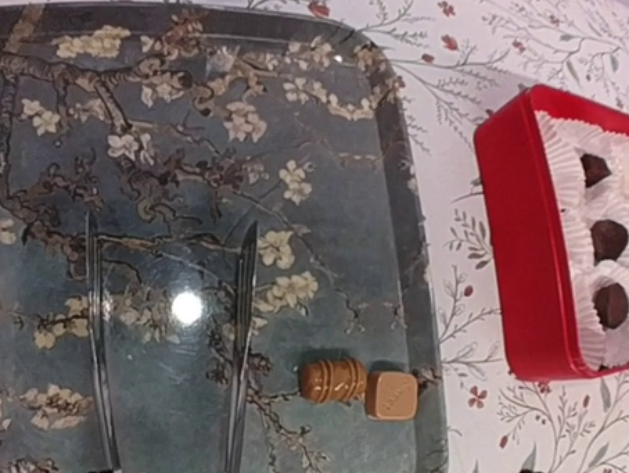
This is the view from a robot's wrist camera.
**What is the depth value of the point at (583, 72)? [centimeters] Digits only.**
39.1

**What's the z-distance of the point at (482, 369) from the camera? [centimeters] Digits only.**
26.4

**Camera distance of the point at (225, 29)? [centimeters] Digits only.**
26.8

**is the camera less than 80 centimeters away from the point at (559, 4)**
Yes.

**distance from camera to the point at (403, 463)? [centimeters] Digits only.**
22.9

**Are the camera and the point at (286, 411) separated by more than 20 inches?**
No.

